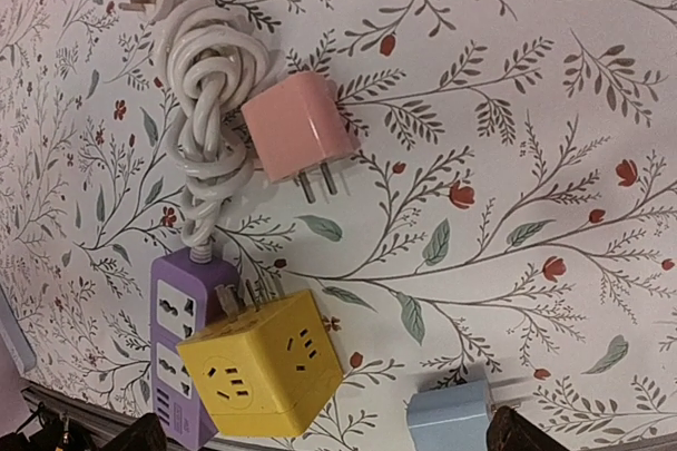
If the purple power strip were moved slightly leftward in the frame, would it get farther from the light-blue plug in the image?
Yes
Putting the purple power strip into the spot the light-blue plug currently occupies means moving it which way in the image, left or right?
Right
Trimming the image upward from its lower edge, which of the purple power strip or the light-blue plug is the first to be trimmed off?
The light-blue plug
